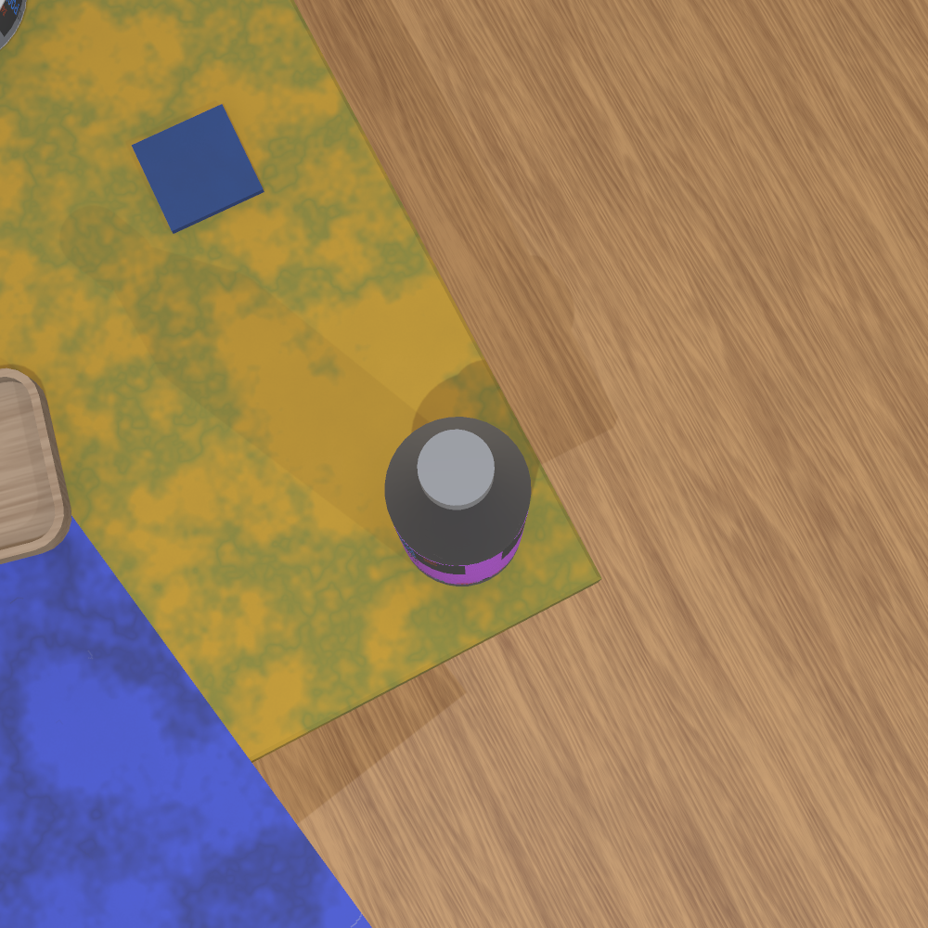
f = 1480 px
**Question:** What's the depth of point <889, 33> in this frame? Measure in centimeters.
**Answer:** 164

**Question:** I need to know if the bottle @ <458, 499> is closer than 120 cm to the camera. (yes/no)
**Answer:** yes

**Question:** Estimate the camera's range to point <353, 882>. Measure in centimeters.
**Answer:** 150

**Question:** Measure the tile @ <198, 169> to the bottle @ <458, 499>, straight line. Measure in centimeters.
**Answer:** 31

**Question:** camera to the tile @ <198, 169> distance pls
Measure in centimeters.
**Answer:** 79

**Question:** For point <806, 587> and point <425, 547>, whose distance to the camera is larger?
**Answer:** point <806, 587>

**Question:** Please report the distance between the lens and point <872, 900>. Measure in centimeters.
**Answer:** 149

